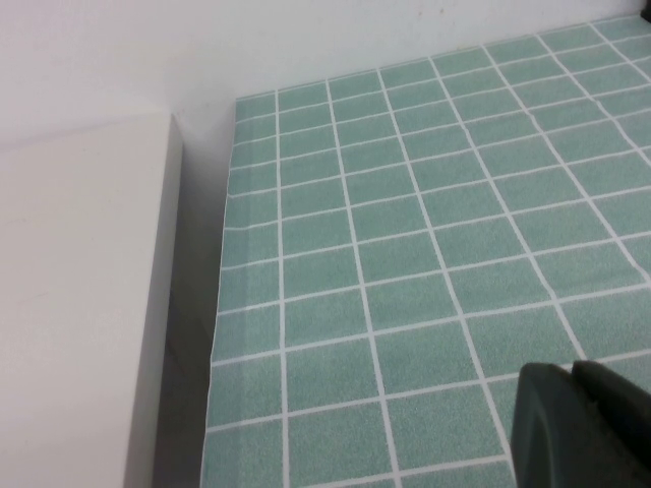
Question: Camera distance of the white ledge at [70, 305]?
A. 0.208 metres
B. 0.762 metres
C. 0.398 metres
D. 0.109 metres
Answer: C. 0.398 metres

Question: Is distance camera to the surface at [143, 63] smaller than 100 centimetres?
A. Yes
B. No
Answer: A. Yes

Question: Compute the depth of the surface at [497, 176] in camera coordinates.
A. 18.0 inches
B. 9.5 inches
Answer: A. 18.0 inches

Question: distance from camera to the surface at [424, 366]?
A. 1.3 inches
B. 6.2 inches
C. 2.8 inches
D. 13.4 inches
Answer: D. 13.4 inches

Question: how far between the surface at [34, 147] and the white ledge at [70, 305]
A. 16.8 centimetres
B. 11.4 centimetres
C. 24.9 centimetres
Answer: C. 24.9 centimetres

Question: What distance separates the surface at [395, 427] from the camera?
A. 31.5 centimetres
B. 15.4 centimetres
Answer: A. 31.5 centimetres

